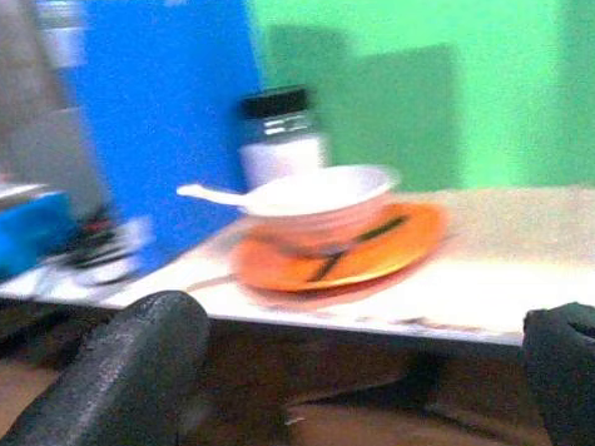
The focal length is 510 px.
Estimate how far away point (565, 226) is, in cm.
50.4
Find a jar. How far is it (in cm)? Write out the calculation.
Position in the image: (282, 140)
Endpoints: (240, 144), (313, 123)
Apparent size = sqrt((313 - 240)**2 + (144 - 123)**2) = 76 px
True size ~ 10.2 cm
Depth = focal length * true size / apparent size = 510 * 10.2 / 76 = 68.4 cm
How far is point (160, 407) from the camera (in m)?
0.077
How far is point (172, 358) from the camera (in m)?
0.082
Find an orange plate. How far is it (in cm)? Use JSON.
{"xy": [343, 241], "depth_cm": 49.5}
